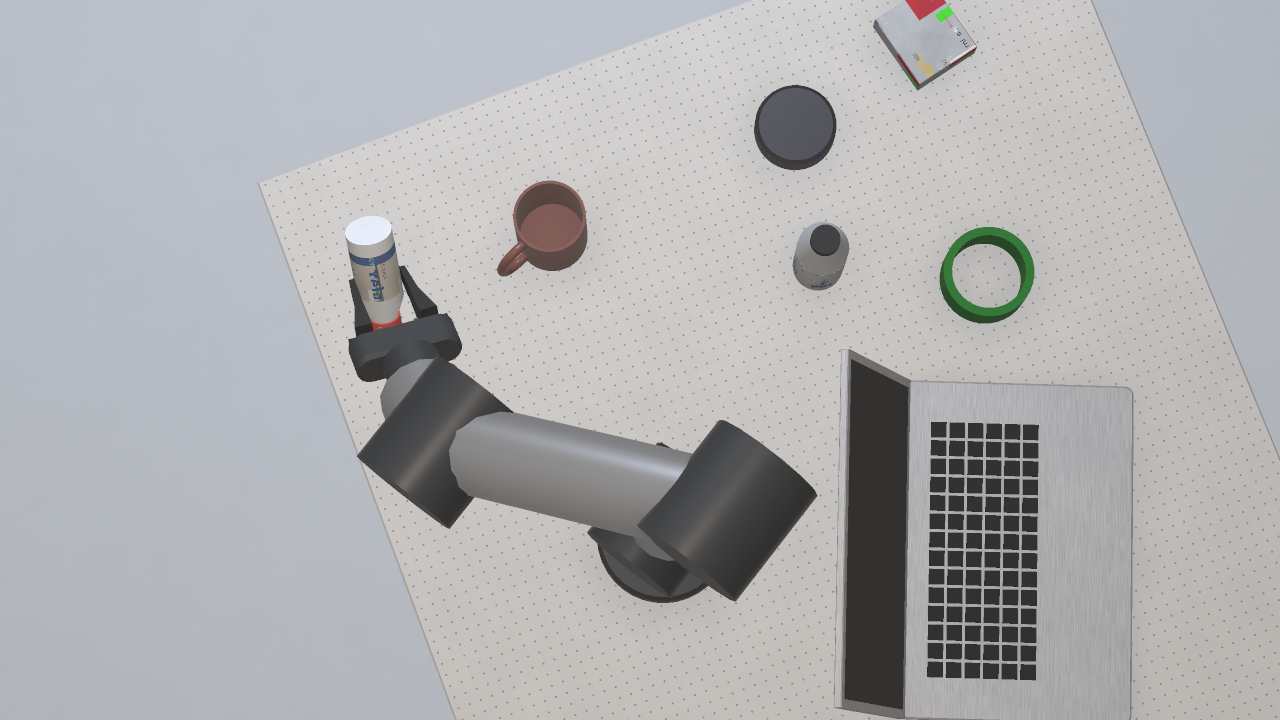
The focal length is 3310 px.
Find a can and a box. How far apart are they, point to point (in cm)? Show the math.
Can: at (795, 127), depth ~ 344.6 cm
Box: at (924, 39), depth ~ 346.4 cm
Gap in the image plane ~ 16.5 cm
Depth gap = 346.4 - 344.6 = 1.8 cm
Total distance = sqrt(gap in the image plane**2 + depth gap**2) = sqrt(16.5**2 + 1.8**2) = 16.6 cm
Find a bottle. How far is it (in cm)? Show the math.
Location: (820, 256)
Edge pixels: (796, 248), (844, 264)
Size in pixels = sqrt((844 - 796)**2 + (264 - 248)**2) = 51 px
Actual size ~ 5.1 cm
Depth = focal length * actual size / size in pixels = 3310 * 5.1 / 51 = 331.0 cm
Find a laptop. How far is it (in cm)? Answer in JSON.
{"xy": [983, 548], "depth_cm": 340.3}
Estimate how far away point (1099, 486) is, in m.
3.413
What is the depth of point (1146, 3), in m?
4.397
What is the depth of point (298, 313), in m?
4.336
